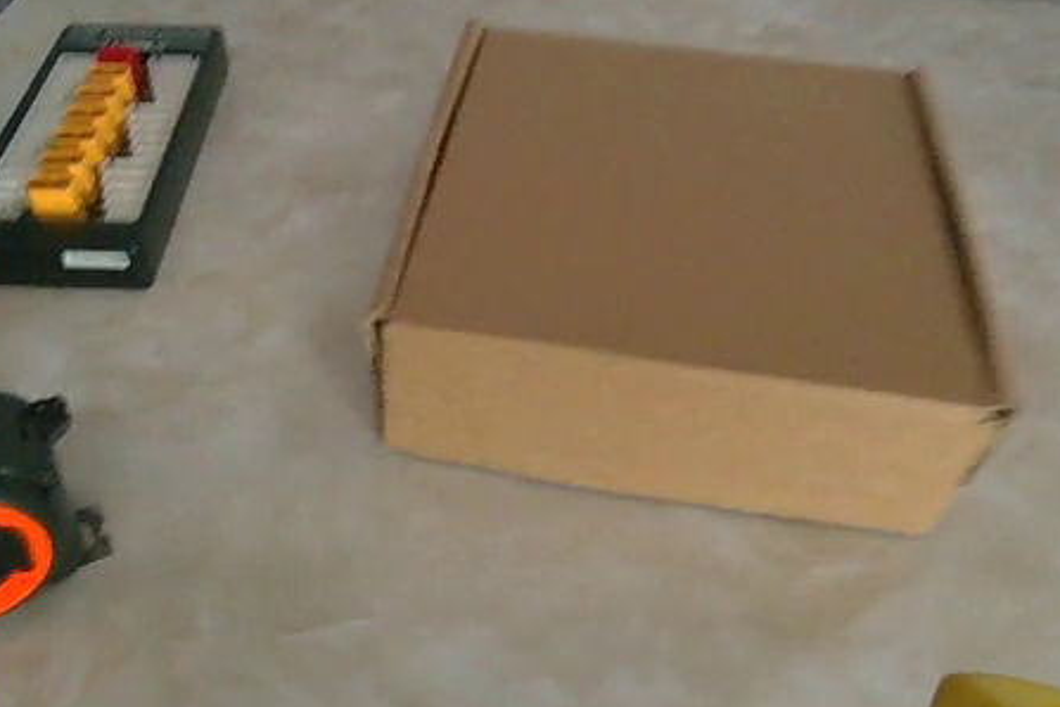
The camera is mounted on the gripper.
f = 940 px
width of the box in scene: 15.0 cm.
sensor-to-box distance: 23.9 cm.
